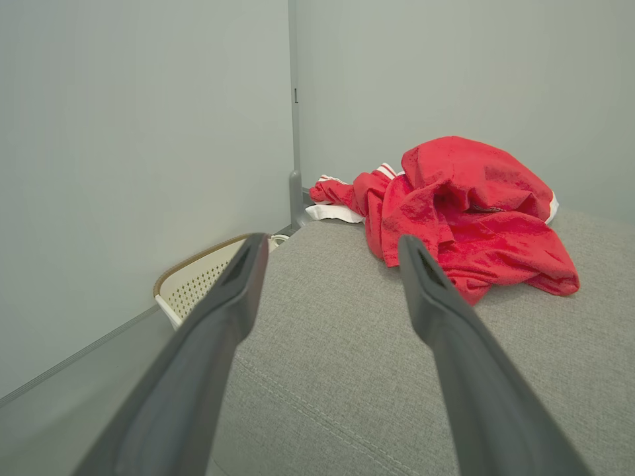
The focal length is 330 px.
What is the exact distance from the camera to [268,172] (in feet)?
2.691

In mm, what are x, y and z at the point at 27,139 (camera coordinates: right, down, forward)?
(-399, -136, 425)

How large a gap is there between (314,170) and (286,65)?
42.0cm

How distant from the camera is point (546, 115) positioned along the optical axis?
68.9 centimetres

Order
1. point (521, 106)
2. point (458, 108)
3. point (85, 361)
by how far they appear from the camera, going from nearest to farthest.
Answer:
point (85, 361)
point (521, 106)
point (458, 108)

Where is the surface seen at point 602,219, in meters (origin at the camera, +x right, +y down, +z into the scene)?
(0.426, -0.027, 0.465)

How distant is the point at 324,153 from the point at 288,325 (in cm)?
83.1

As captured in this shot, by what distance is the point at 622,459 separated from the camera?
216mm

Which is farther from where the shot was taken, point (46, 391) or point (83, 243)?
point (46, 391)

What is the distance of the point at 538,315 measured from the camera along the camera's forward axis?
1.012 ft

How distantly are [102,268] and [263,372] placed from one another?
449 millimetres

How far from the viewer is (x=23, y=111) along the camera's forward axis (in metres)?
0.410

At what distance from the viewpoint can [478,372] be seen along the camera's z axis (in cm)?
6.4

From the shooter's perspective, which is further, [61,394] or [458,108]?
[458,108]

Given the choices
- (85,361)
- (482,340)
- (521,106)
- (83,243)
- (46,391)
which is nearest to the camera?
(482,340)

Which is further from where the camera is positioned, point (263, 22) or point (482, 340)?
point (263, 22)

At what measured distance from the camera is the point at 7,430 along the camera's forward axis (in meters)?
0.539

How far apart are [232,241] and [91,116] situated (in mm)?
396

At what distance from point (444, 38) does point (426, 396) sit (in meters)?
0.785

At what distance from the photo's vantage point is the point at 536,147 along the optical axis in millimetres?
727

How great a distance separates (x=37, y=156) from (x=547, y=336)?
660 millimetres

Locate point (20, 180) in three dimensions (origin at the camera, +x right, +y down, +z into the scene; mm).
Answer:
(-417, -80, 437)

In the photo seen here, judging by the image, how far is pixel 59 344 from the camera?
56.8cm
